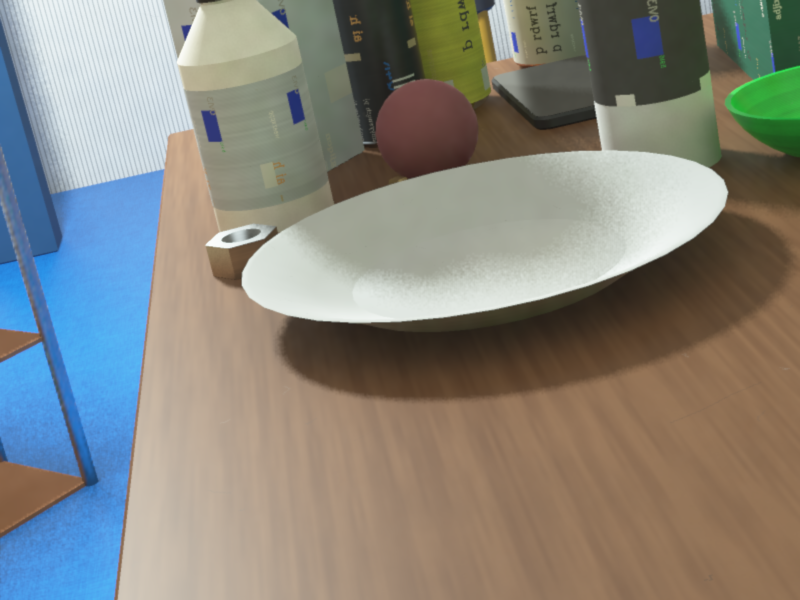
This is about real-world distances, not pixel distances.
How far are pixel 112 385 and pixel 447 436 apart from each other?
2012 millimetres

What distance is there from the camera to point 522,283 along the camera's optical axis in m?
0.698

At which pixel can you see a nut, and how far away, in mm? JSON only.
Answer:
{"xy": [237, 249], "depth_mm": 795}

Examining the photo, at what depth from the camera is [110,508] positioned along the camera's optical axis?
2.096 m

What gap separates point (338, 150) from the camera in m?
0.973

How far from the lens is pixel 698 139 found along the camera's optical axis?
811mm

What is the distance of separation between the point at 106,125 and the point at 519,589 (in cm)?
347.4

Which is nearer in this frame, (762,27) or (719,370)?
(719,370)

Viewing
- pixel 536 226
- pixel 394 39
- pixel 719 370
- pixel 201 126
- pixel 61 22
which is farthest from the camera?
pixel 61 22

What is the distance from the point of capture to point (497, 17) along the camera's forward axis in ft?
12.606

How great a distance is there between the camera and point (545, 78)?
1048 millimetres

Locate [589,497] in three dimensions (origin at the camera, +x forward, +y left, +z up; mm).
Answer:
(510, -60, -62)

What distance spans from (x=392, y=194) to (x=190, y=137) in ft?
1.181

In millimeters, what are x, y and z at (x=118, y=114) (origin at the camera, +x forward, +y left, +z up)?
(3819, 666, 439)

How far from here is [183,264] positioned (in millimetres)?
844

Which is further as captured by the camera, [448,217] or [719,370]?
[448,217]

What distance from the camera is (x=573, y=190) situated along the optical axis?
0.787 m

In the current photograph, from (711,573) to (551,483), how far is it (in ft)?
0.272

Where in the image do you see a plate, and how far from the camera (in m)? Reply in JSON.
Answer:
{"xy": [485, 240], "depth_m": 0.766}
